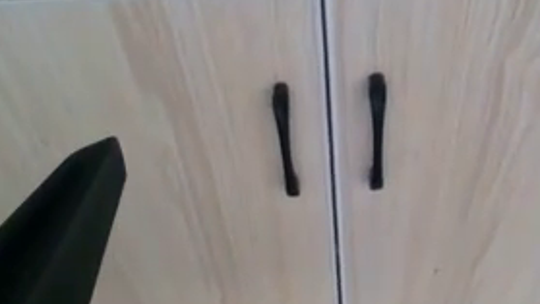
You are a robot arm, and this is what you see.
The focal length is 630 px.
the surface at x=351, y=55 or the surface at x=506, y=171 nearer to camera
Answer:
the surface at x=351, y=55
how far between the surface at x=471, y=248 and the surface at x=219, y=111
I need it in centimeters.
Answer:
approx. 36.6 centimeters
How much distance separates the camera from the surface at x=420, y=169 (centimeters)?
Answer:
approx. 58.8 centimeters
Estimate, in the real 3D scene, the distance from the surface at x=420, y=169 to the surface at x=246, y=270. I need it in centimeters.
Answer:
approx. 26.8 centimeters
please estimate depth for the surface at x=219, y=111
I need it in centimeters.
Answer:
approx. 51.7 centimeters
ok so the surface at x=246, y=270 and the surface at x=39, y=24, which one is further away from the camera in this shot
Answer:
the surface at x=246, y=270
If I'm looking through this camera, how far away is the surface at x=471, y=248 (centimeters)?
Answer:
approx. 71.4 centimeters
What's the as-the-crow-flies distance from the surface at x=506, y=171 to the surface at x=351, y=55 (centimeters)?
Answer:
approx. 22.8 centimeters
